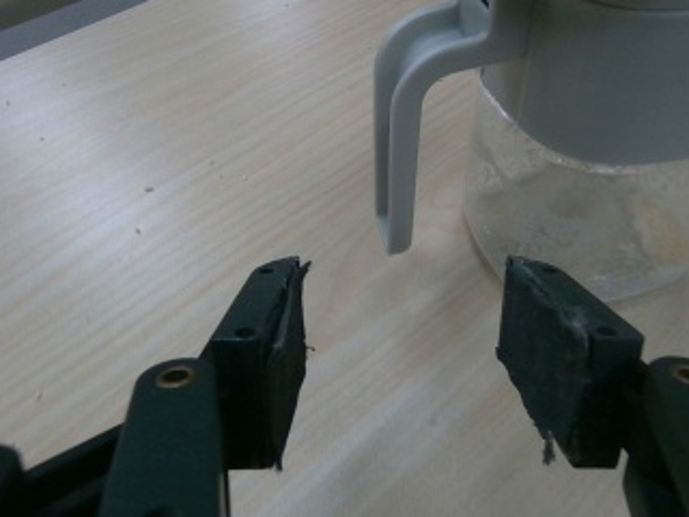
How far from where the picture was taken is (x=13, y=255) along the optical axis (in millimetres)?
219

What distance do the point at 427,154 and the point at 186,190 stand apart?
11.7cm

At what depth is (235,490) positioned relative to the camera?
14.0cm

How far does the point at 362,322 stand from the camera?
170 mm

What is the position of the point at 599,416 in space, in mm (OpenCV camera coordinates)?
(41, 25, 73)

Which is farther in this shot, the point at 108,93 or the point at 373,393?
the point at 108,93

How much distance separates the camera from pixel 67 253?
0.704 ft

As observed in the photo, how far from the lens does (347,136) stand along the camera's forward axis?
24.0 cm

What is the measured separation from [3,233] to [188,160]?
0.09 metres

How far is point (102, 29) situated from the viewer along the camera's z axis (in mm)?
368

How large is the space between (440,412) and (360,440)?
2.6cm

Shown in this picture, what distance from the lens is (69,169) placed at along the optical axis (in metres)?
0.26

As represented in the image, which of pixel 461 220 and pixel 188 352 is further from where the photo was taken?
pixel 461 220

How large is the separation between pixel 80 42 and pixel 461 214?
0.33 m

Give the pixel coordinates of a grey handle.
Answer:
(399, 130)

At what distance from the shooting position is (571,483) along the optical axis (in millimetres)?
128

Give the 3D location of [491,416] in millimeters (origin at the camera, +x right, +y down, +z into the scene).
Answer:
(46, 49, 142)

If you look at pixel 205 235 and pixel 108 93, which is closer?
pixel 205 235
